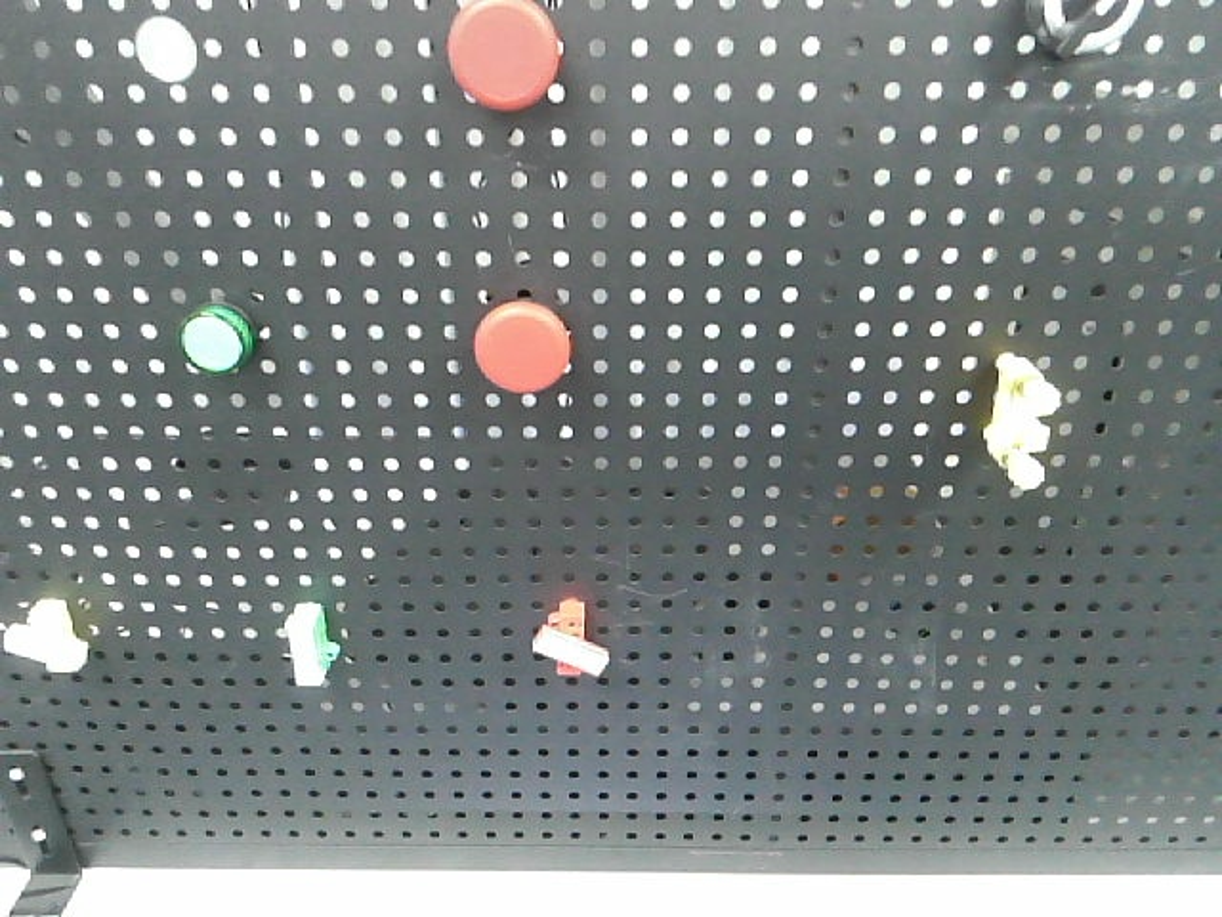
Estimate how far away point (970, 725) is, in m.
0.490
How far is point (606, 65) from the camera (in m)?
0.352
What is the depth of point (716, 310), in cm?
39.2
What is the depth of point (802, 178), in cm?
36.8
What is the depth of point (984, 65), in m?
0.352
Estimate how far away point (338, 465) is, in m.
0.423
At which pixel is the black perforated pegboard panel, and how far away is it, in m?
(772, 436), 0.418 m
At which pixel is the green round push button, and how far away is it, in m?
(216, 339), 0.387 m
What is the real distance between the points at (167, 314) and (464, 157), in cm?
14.5
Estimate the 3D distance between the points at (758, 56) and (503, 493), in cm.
21.3
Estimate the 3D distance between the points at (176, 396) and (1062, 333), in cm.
38.3
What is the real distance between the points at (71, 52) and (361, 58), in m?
0.107
